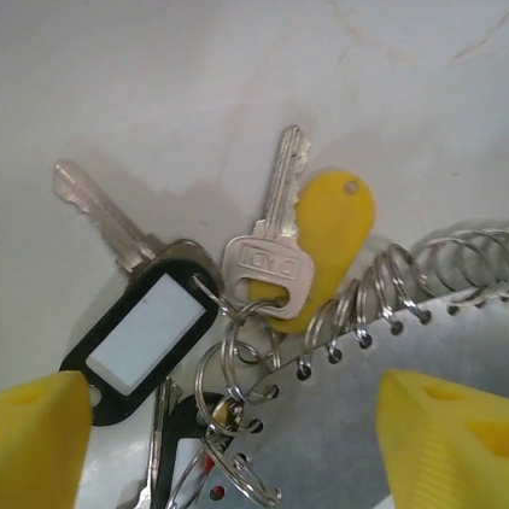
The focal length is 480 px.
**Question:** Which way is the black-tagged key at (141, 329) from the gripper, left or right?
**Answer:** left

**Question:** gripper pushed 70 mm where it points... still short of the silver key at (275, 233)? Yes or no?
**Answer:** no

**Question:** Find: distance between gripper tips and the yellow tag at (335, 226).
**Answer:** around 6.3 cm

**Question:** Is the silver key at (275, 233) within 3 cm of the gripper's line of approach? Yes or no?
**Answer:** yes

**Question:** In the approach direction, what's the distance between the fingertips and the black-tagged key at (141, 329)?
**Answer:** around 2.7 cm

